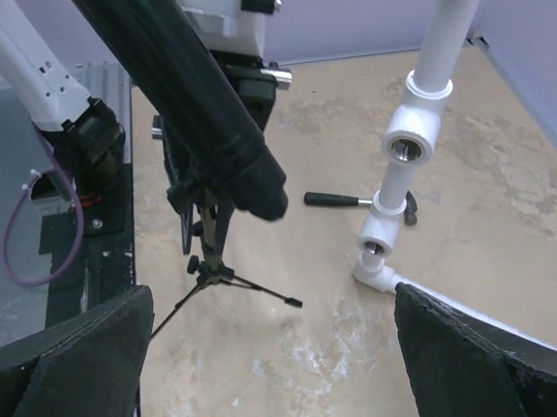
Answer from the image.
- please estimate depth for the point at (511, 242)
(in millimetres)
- Approx. 607 millimetres.
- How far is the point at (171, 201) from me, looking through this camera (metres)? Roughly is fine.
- Approx. 0.28 metres.
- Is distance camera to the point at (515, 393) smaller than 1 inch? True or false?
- False.
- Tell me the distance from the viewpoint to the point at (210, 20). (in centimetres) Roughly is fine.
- Approx. 19 centimetres.
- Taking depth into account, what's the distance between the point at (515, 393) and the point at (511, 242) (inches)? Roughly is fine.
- Approx. 24 inches.
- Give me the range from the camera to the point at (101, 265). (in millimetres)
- Approx. 575 millimetres.
